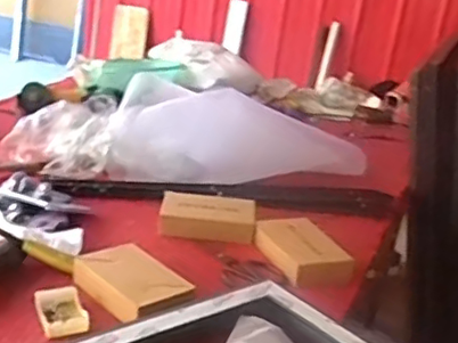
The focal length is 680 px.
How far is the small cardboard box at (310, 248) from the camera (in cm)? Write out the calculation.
Endpoints: (264, 220), (339, 285)
Real size ≈ 18.7 cm
Size in the image = √((339 - 264)² + (285 - 220)²) = 99 px
Depth = focal length × real size / size in the image = 680 × 18.7 / 99 = 128.4 cm
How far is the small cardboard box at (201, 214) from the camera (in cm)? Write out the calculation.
Endpoints: (158, 213), (255, 222)
Real size ≈ 20.1 cm
Size in the image = √((255 - 158)² + (222 - 213)²) = 97 px
Depth = focal length × real size / size in the image = 680 × 20.1 / 97 = 140.9 cm
